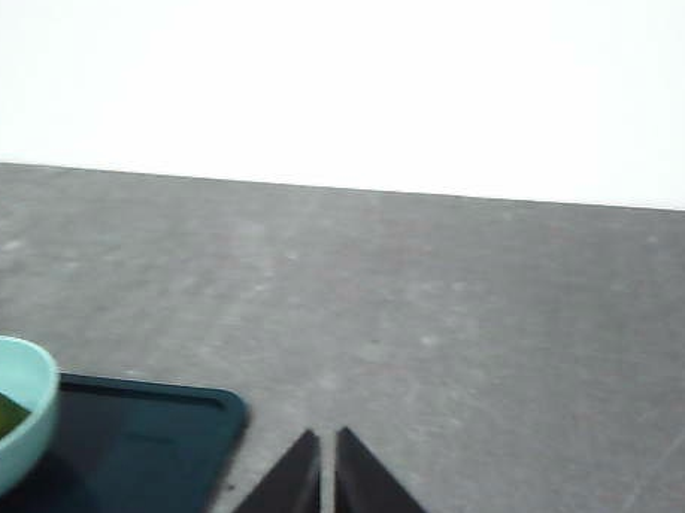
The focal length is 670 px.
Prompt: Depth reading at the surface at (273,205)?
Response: Approx. 71.8 cm

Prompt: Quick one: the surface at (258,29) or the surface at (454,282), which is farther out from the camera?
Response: The surface at (258,29)

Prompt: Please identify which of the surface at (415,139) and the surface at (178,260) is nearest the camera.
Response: The surface at (178,260)

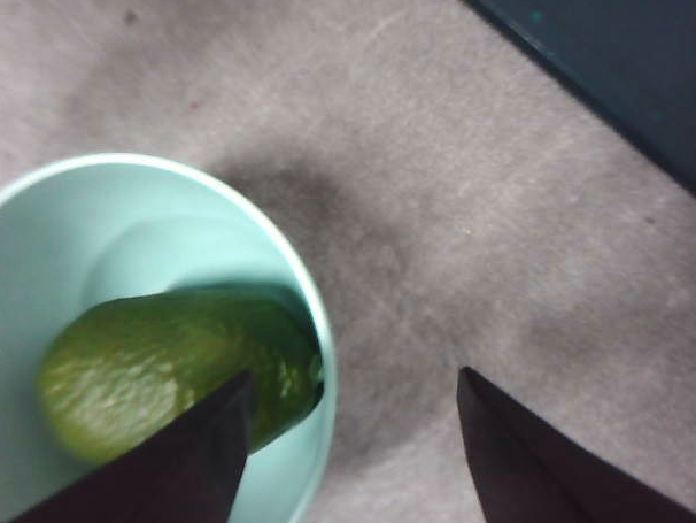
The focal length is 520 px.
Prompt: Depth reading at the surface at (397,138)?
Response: Approx. 17.8 cm

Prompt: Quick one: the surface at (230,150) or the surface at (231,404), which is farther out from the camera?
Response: The surface at (230,150)

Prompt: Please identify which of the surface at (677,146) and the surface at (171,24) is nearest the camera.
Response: The surface at (677,146)

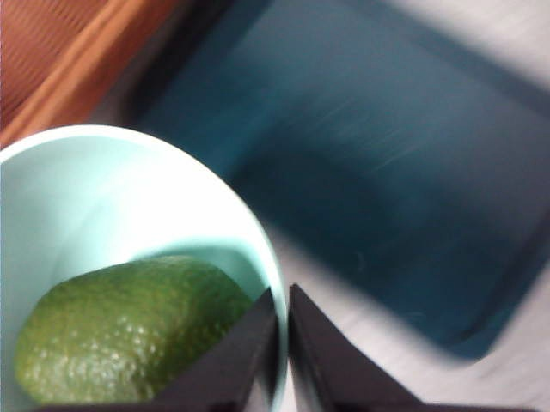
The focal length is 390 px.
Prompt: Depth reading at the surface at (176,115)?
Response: Approx. 25.0 cm

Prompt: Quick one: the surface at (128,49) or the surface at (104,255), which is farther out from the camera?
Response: The surface at (128,49)

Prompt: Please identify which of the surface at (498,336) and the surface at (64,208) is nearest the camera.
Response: The surface at (64,208)

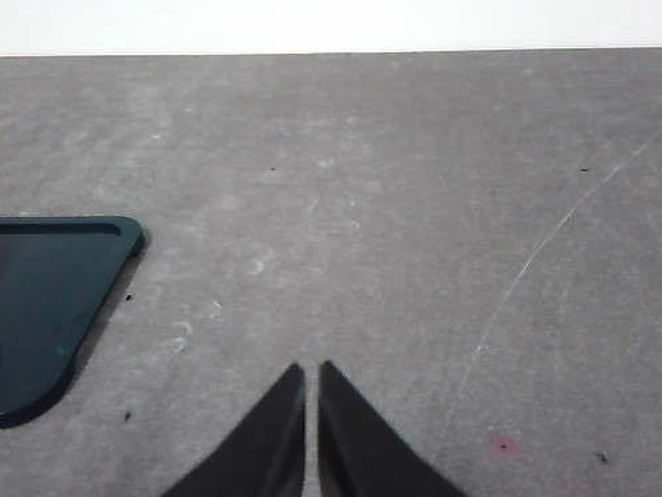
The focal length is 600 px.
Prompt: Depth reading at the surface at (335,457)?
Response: Approx. 9.4 cm

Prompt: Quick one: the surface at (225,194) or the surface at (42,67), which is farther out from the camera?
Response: The surface at (42,67)

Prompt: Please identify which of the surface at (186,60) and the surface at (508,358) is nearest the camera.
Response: The surface at (508,358)

